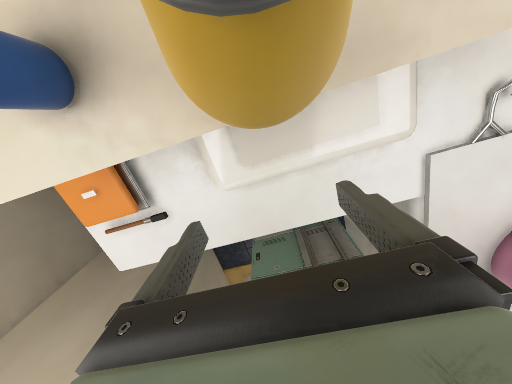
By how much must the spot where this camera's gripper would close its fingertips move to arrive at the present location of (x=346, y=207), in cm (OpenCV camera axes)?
(5.2, -0.6, -2.4)

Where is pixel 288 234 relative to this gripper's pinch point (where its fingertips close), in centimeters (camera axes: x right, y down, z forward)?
(19.2, 24.6, 100.6)

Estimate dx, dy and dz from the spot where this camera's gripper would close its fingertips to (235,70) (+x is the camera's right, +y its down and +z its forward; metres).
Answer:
(-0.013, -0.040, -0.117)

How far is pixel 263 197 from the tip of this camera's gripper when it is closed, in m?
0.537

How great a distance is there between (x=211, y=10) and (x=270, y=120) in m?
0.050

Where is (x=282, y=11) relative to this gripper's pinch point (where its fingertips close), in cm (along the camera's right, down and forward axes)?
(-0.6, -4.0, -12.8)

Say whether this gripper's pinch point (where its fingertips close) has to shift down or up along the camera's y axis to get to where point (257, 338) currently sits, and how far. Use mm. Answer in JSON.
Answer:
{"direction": "down", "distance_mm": 20}

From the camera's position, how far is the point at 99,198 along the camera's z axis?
61.6 centimetres

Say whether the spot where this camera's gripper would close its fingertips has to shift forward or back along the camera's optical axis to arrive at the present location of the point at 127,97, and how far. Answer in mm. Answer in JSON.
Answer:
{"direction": "forward", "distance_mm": 47}

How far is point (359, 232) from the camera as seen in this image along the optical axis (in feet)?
4.473

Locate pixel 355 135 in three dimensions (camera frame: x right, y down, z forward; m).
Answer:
(0.272, -0.155, 0.511)

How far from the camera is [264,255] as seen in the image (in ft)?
3.458

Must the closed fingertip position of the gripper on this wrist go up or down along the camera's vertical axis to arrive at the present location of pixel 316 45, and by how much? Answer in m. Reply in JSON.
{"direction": "up", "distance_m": 0.045}

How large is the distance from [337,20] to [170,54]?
0.035 m

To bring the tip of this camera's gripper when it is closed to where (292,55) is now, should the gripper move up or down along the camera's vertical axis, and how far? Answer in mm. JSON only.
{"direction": "up", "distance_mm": 42}

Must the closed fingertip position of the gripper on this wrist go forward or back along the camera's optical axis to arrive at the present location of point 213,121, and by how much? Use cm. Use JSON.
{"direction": "forward", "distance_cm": 5.4}

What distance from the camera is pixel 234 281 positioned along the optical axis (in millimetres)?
1992

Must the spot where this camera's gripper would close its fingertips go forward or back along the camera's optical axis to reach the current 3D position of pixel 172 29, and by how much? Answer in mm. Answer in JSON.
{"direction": "back", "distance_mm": 122}

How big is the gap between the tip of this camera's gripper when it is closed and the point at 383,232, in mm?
82

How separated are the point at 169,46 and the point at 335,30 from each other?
34mm
